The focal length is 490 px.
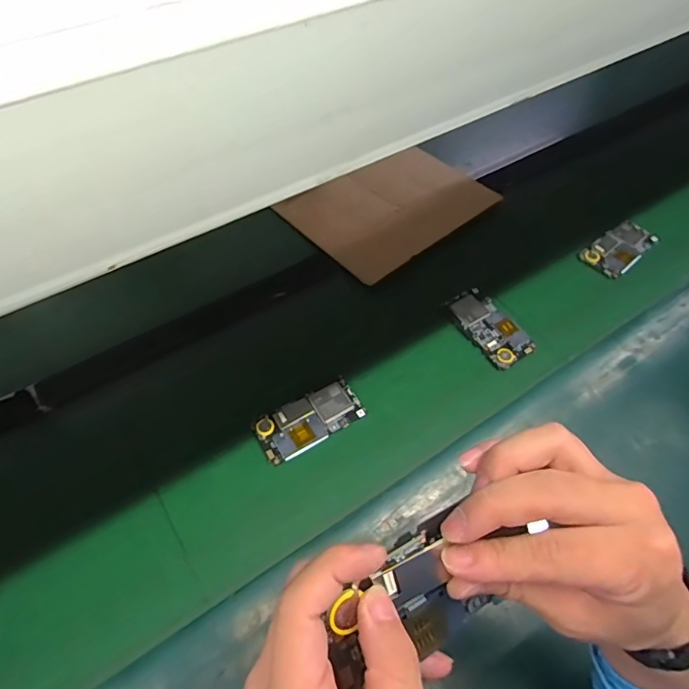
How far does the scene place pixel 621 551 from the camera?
0.210 metres

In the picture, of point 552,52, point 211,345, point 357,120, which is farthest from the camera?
point 357,120

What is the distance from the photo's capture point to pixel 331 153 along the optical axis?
1230mm

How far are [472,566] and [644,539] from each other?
0.246 feet

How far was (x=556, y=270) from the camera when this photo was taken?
0.754 meters

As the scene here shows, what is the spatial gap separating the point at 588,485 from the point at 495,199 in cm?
65.4

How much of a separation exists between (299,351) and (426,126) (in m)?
0.623

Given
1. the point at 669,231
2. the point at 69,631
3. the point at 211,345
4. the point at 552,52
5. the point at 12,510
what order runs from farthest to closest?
the point at 669,231 > the point at 552,52 > the point at 211,345 > the point at 12,510 > the point at 69,631

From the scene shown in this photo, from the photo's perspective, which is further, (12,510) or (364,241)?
(364,241)

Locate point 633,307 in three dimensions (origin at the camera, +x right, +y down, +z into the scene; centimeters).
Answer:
(42.4, -5.5, 71.3)

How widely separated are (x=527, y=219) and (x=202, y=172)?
30.09 inches

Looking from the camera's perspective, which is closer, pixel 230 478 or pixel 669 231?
pixel 230 478

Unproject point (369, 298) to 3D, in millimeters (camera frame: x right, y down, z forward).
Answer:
(35, -64, 686)

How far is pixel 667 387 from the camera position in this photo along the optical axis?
1.979 feet

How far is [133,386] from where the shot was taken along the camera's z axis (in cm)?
62.8

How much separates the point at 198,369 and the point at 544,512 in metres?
0.535

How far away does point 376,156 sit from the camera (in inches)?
45.39

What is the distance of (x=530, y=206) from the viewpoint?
1137mm

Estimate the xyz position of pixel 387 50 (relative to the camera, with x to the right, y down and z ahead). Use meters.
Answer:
(0.084, -0.578, 0.954)

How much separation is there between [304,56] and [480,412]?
33.63 inches

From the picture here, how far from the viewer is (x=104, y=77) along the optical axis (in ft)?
2.784

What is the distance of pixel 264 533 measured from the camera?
495 millimetres

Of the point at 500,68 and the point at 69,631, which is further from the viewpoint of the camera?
the point at 500,68
